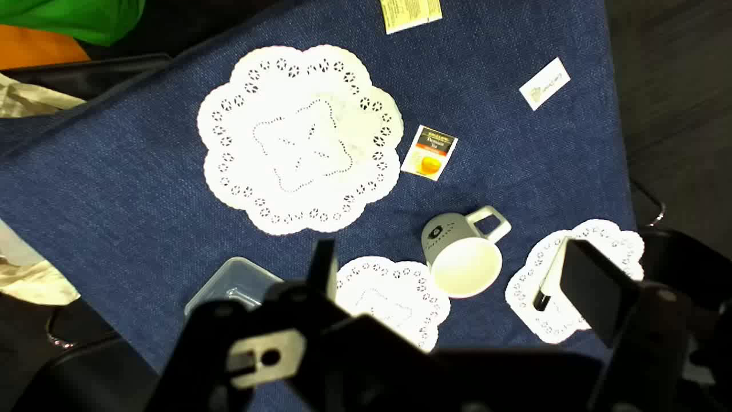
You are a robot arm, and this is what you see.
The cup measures 3.6 inches across.
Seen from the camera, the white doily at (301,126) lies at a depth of 20.2 inches.
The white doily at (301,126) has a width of 9.6 inches.
